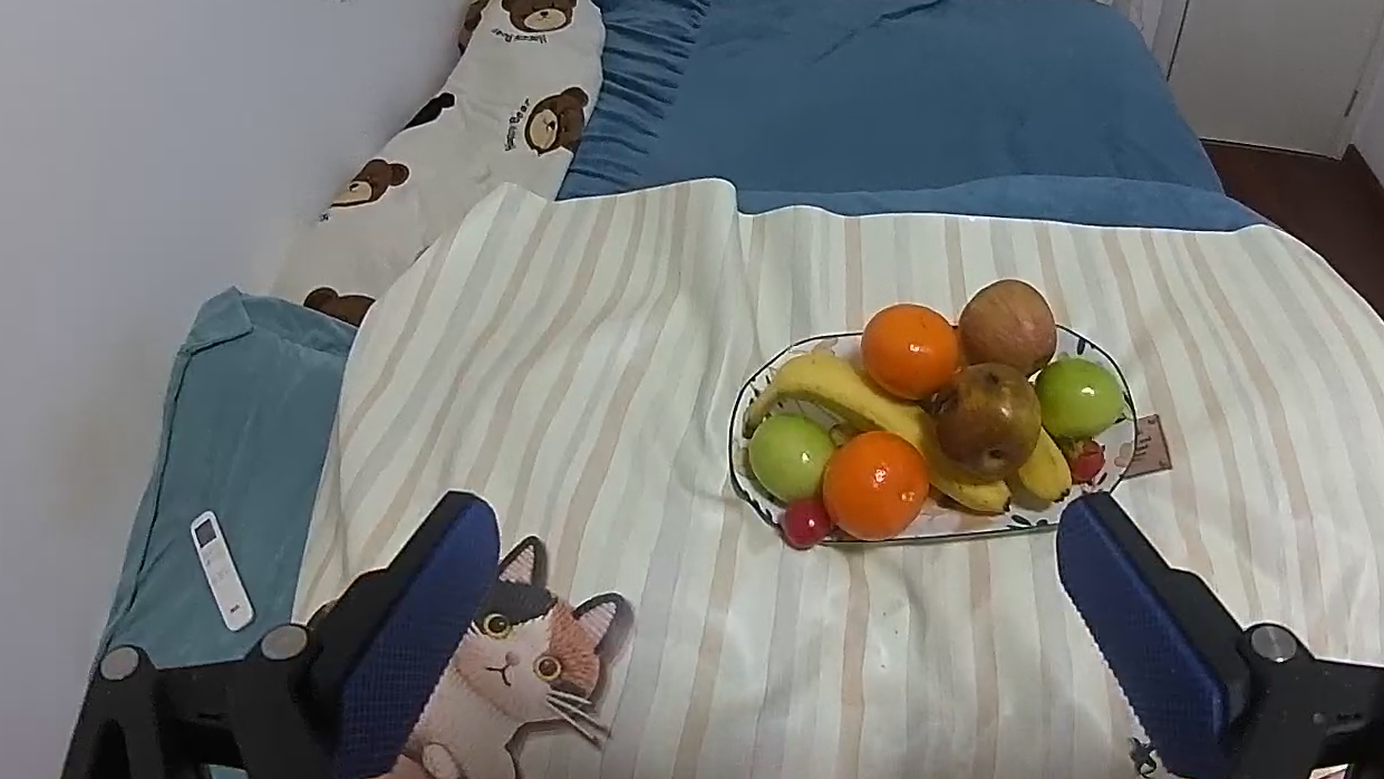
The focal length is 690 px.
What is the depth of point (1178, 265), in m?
0.507
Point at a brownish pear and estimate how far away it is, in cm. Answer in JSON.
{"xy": [988, 416], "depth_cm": 36.1}
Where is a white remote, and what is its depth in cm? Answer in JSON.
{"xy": [221, 569], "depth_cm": 58.4}
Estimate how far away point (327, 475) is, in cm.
47.6
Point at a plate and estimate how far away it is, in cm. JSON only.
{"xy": [1124, 380], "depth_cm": 44.0}
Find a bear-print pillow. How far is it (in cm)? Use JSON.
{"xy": [503, 76], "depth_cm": 120.2}
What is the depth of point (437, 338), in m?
0.522
